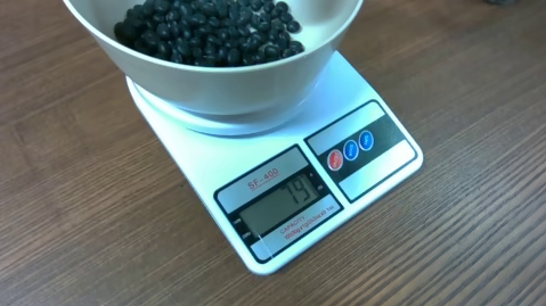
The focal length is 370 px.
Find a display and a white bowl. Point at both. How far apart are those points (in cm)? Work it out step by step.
Display: at (275, 208), depth ≈ 23.9 cm
White bowl: at (242, 90), depth ≈ 18.8 cm
Offset in the image plane ≈ 6.2 cm
Depth offset = 23.9 - 18.8 = 5.1 cm
Straight-line distance = √(offset in the image plane² + depth offset²) = √(6.2² + 5.1²) = 8.0 cm
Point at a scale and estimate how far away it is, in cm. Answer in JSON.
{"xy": [285, 181], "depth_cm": 24.5}
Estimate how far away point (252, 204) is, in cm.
23.7
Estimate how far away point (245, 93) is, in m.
0.19
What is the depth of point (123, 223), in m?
0.24
